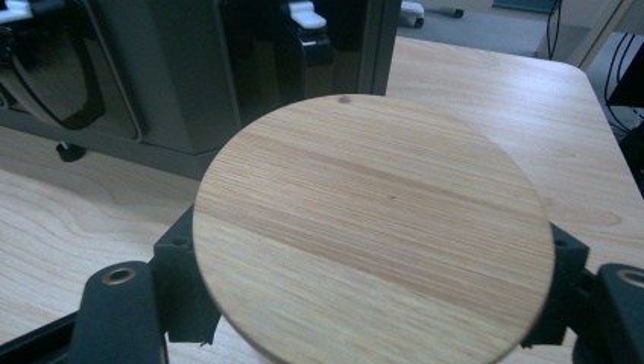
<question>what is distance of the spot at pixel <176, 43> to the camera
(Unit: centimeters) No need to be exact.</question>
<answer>Approximately 15 centimeters.</answer>
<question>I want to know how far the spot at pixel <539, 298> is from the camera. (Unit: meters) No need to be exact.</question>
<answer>0.06 meters.</answer>
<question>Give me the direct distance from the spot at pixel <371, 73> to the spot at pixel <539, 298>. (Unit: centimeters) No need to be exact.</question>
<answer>It comes to 17 centimeters.</answer>
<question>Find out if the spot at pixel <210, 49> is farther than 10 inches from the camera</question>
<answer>No</answer>
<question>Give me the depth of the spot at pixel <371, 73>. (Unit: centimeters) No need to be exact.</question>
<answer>Its depth is about 21 centimeters.</answer>
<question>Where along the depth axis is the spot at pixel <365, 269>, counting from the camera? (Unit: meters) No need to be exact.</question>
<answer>It's about 0.07 meters away.</answer>
